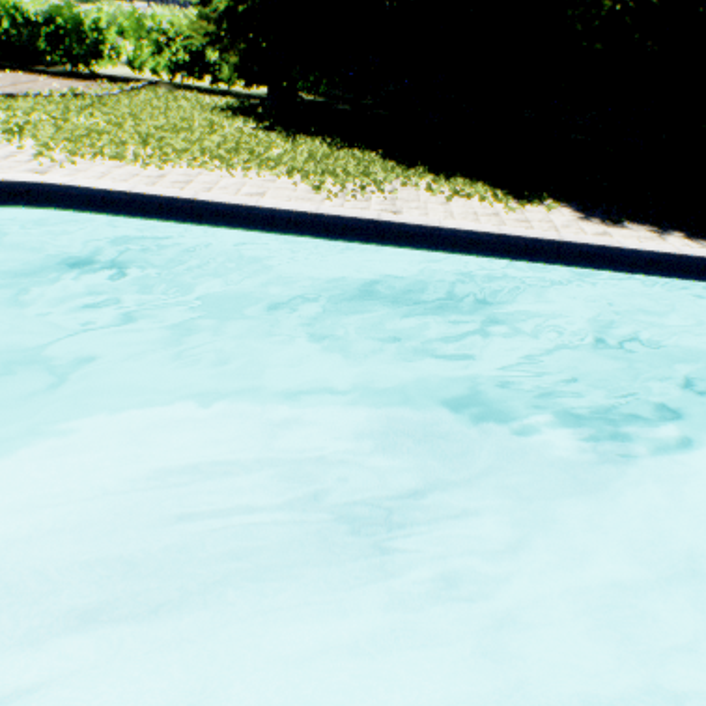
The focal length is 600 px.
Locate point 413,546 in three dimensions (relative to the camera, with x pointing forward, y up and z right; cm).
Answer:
(667, -206, 67)

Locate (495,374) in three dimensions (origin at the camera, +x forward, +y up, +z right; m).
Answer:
(9.07, -0.29, 2.19)

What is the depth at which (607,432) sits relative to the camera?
27.8ft

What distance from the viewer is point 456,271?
8.26 meters

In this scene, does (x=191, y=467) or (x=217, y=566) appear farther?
(x=191, y=467)

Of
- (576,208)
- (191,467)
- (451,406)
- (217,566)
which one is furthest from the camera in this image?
(576,208)

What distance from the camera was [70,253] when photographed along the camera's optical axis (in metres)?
8.49

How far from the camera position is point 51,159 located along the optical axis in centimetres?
882

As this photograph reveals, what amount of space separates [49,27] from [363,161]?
39.0 ft

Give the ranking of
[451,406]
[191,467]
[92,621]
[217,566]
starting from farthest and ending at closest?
[451,406]
[191,467]
[217,566]
[92,621]

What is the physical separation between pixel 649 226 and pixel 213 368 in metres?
7.09

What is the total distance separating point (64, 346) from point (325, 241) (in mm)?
4373

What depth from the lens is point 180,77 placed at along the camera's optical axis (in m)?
18.8

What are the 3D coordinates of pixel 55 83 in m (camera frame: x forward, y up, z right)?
(15.31, 7.06, -7.71)

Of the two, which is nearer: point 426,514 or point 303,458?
point 426,514

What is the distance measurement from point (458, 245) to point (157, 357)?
15.9 ft

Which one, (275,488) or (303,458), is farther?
(303,458)

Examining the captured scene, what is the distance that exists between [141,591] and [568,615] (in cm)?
417

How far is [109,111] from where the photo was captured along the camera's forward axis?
12.5 metres

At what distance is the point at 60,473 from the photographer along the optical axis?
7.51m

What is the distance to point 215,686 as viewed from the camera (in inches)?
211

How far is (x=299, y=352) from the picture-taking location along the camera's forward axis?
9.09m

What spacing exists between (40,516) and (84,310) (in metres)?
3.20
